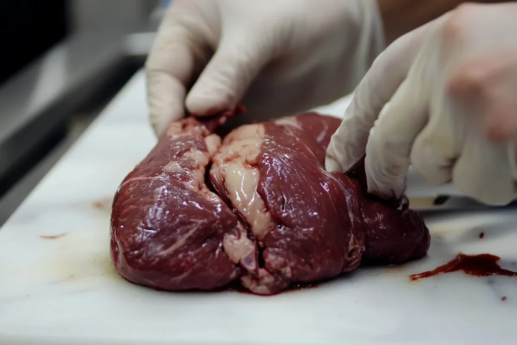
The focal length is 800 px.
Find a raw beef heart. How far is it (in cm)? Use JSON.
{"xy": [253, 211], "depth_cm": 40.1}
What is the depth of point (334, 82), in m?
0.57
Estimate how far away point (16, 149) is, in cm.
57.0
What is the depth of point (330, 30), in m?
0.52
